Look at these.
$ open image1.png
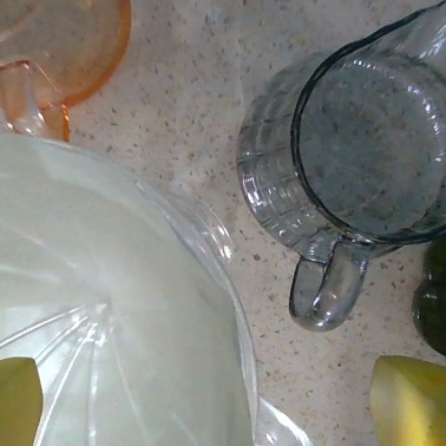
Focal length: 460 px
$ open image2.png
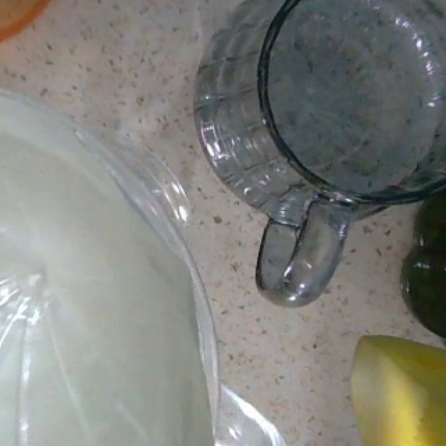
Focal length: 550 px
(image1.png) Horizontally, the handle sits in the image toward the right.
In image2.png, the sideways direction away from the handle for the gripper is left.
